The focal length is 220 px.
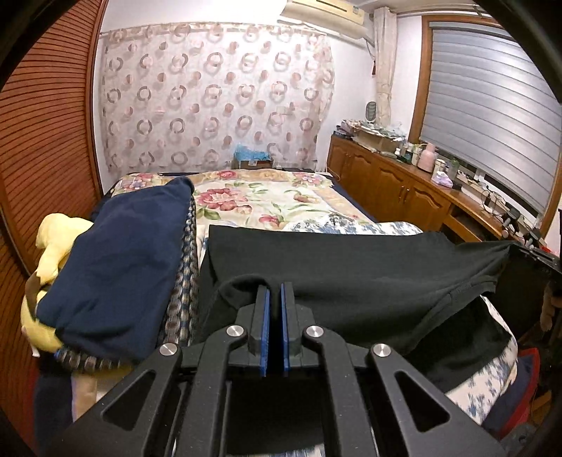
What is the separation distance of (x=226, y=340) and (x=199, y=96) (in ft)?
6.526

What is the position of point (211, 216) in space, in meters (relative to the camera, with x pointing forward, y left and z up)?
(0.901, 0.272, 0.091)

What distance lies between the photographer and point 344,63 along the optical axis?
1.608 m

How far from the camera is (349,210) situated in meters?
1.122

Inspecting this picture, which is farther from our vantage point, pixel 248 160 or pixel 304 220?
pixel 248 160

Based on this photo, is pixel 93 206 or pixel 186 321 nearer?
pixel 186 321

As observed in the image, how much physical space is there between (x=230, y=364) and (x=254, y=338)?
1.4cm

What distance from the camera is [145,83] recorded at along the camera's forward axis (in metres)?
1.237

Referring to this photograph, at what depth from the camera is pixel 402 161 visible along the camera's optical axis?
57.87 inches

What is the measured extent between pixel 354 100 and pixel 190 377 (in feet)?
8.343

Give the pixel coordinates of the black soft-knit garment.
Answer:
(351, 266)

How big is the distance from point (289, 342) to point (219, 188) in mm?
1173

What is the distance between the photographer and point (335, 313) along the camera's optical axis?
6.47 inches

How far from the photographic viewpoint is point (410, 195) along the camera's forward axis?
1.303m

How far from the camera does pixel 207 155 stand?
5.984 ft

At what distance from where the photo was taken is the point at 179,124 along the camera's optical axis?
1.577m

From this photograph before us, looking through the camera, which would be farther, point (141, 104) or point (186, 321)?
point (141, 104)

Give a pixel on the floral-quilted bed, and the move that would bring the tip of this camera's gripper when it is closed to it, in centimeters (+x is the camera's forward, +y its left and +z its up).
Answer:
(267, 197), offset (100.8, 4.4, 24.7)

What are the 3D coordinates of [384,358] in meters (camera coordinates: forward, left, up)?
(0.059, -0.037, -0.041)

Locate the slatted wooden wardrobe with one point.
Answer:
(45,140)
